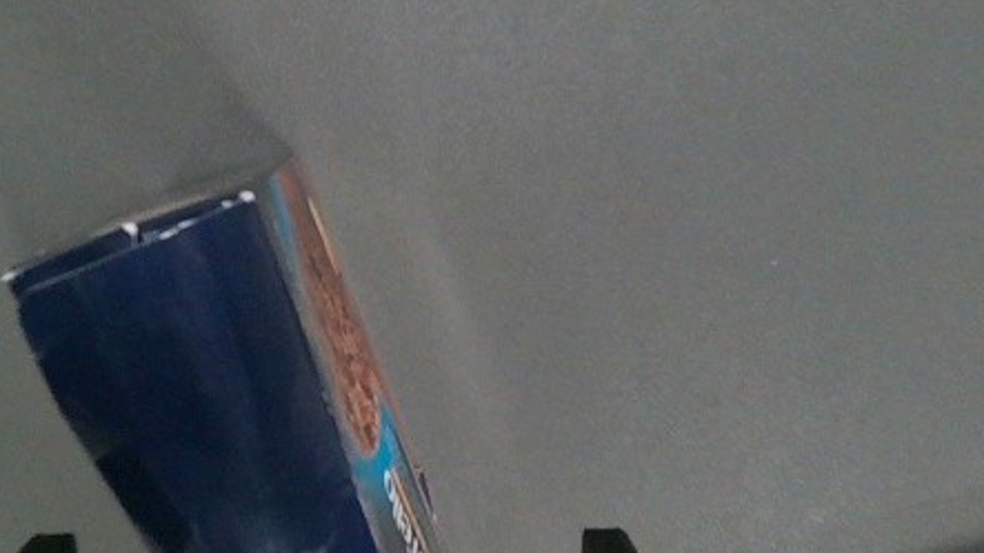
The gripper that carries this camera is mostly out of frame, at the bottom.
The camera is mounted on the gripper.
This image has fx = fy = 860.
How far is the cookie box at (214, 423) displaced vertically from the end effector's aim, in the end effector frame (cm)? 3 cm up
Test item: indicate whether the cookie box at (214, 423) is located left or right of the gripper. left
